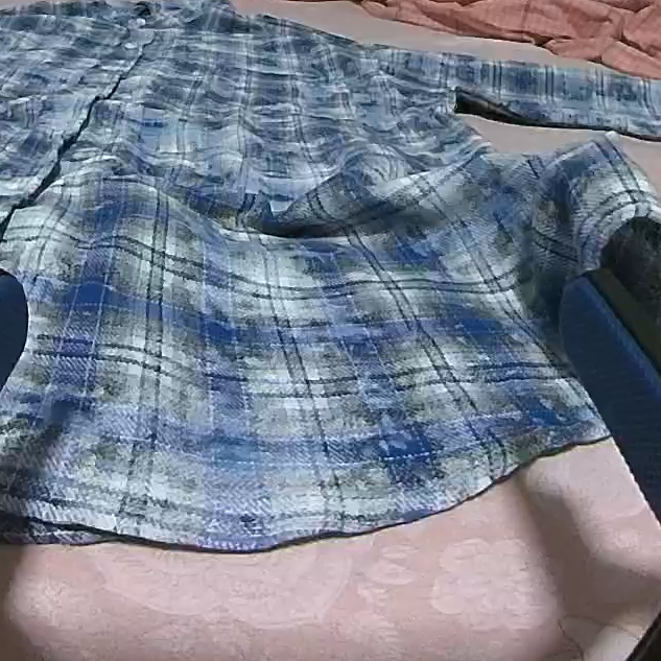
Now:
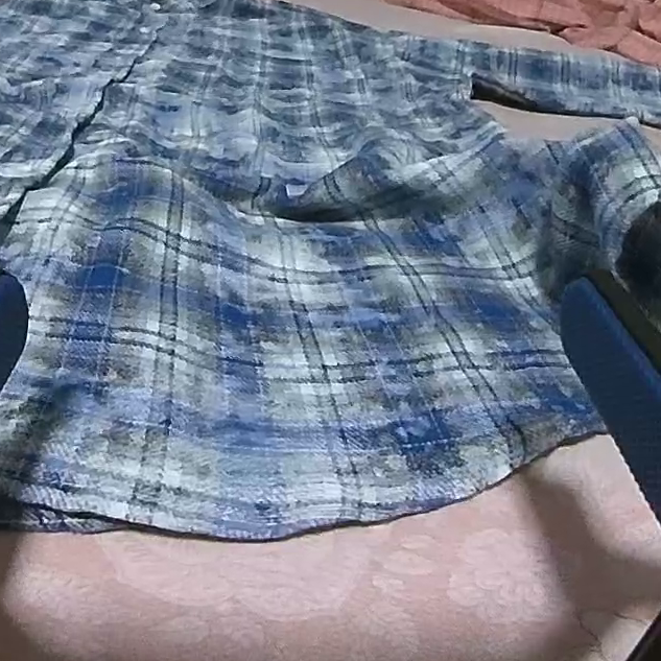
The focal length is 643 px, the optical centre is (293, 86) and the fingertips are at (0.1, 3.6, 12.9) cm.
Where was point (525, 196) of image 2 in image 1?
[506, 211]
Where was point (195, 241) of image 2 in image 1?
[180, 259]
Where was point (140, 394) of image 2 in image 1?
[127, 409]
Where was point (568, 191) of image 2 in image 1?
[548, 206]
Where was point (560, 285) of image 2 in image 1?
[548, 294]
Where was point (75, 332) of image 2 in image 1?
[63, 349]
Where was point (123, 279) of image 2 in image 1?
[110, 297]
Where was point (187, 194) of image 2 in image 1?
[172, 212]
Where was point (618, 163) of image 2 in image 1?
[596, 178]
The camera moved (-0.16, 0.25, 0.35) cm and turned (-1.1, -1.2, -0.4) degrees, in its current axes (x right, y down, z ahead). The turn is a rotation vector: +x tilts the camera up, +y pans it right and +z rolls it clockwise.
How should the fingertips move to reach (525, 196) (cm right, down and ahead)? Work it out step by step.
Same point in image 1: (506, 211)
Lens distortion: too large to triangulate
Depth: about 24.3 cm
Right of the camera: about 9.3 cm
Down from the camera: about 4.4 cm
From the fingertips = (right, down, depth) - fingertips = (9.3, 4.4, 24.3) - (0.1, 3.6, 12.9) = (9.2, 0.8, 11.4) cm
Between the fingers? no
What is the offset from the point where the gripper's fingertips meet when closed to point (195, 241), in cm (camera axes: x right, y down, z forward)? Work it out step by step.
Same point in image 1: (180, 259)
Lens distortion: small
Corrected for the turn = (180, 259) rotated by (1.1, 1.2, 0.4) degrees = (193, 245)
Disparity in y = 245 - 241 = 4 px, too small to triangulate
Depth: about 22.4 cm
Right of the camera = (x - centre x) * depth / focal length = (195 - 293) * 22.4 / 643 = -3.4 cm
Down from the camera = (y - centre y) * depth / focal length = (241 - 86) * 22.4 / 643 = 5.4 cm
From the fingertips = (right, down, depth) - fingertips = (-3.4, 5.4, 22.4) - (0.1, 3.6, 12.9) = (-3.5, 1.8, 9.5) cm
Between the fingers? no
